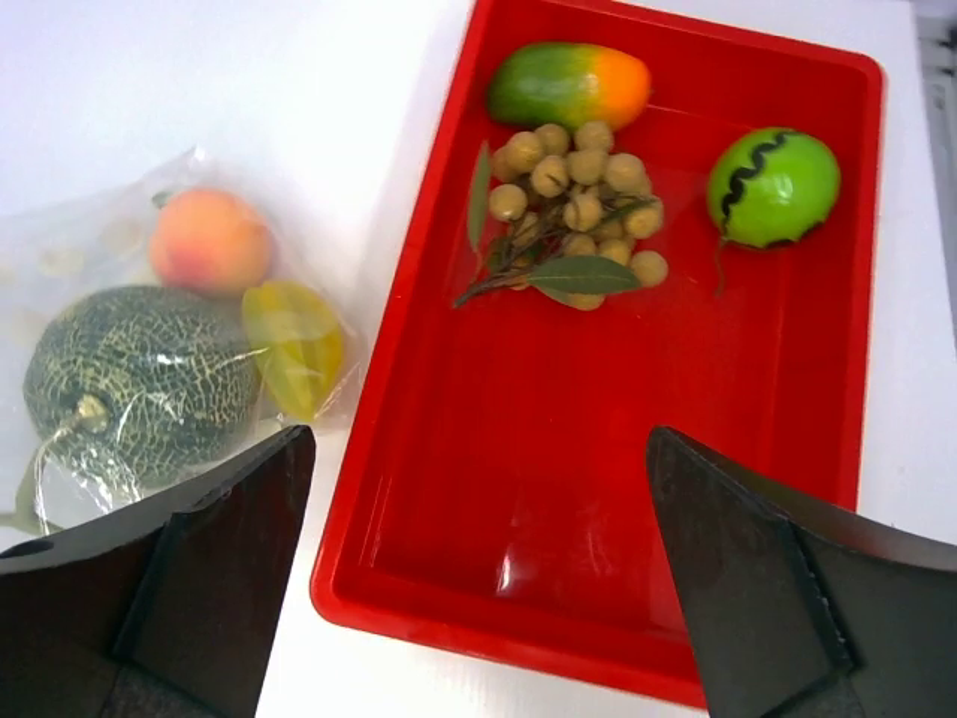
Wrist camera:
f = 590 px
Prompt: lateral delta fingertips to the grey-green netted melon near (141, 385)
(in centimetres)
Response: Maybe 17.6 centimetres left.

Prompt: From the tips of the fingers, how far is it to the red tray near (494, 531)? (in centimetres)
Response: About 26.3 centimetres.

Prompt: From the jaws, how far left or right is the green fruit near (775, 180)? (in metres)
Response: 0.193 metres right or so.

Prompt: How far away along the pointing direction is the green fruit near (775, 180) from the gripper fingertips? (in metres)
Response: 0.255 metres ahead.

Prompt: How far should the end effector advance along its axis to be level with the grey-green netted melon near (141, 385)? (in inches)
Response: About 4.2 inches.

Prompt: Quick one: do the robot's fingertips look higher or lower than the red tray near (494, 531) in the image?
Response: The robot's fingertips are higher in the image.

